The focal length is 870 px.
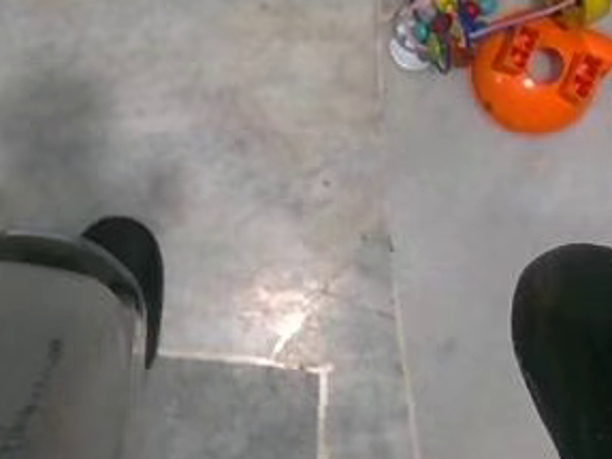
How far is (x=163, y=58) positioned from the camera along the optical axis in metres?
0.63

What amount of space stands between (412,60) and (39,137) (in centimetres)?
27.7

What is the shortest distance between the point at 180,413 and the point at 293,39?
28.4 cm

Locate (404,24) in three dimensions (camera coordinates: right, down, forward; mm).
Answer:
(68, -148, 647)

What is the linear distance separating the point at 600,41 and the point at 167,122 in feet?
1.02

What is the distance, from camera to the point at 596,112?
673 millimetres

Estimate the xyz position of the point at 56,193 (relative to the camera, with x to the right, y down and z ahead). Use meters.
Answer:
(-0.182, -0.026, 0.617)

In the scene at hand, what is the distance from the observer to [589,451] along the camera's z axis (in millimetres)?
92

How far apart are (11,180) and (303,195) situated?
21.4cm

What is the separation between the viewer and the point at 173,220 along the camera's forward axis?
0.63 m

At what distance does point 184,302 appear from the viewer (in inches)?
24.76

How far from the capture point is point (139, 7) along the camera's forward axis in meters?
0.62

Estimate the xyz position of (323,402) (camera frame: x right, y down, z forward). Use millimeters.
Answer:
(10, 125, 641)

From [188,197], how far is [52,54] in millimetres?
145

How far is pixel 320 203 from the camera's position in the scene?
0.64 meters

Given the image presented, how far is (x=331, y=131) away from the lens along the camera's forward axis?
25.37 inches

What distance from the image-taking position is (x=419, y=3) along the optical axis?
2.121 feet

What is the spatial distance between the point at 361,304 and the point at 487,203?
11.7 centimetres
